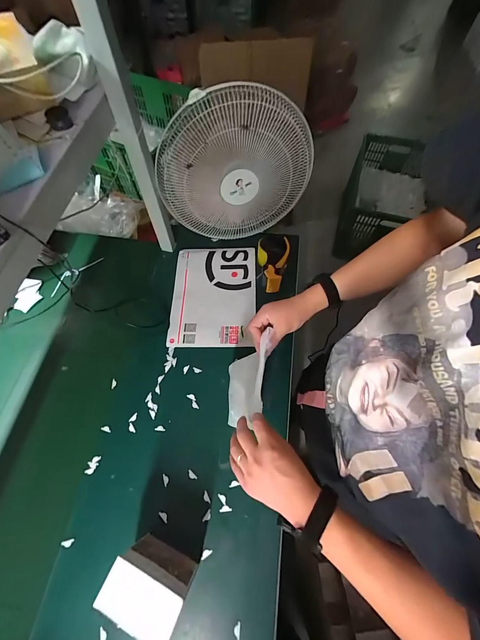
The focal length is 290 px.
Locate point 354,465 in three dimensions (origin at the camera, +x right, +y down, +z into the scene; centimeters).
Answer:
(14.2, 18.1, 37.2)

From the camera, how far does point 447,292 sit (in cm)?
26.2

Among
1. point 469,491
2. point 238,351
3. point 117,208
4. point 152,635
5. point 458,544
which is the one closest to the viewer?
point 469,491

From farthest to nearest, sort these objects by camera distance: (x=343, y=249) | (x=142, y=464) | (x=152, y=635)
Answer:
1. (x=343, y=249)
2. (x=142, y=464)
3. (x=152, y=635)

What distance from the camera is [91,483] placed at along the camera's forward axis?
0.646 meters

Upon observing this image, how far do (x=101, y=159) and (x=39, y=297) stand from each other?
659 mm

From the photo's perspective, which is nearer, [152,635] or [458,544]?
[458,544]

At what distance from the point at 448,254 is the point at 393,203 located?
1.711m

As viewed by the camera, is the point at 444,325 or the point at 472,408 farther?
the point at 444,325

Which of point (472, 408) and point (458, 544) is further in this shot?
point (458, 544)

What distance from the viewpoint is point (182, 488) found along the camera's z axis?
646 mm

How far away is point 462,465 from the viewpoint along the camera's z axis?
0.244 meters

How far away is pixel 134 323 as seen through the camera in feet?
2.539

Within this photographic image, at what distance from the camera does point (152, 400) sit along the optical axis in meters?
0.724

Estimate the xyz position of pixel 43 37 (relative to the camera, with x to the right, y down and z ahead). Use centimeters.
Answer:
(-33.9, -48.6, 47.1)

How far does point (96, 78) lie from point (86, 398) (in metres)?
0.697

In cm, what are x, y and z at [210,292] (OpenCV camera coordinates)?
(-8.7, -8.0, 83.7)

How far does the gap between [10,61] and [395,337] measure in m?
0.644

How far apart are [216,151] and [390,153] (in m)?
1.683

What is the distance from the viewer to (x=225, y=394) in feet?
2.391

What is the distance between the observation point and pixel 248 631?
55.0 cm

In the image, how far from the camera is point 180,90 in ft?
4.209

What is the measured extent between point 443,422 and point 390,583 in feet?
0.653
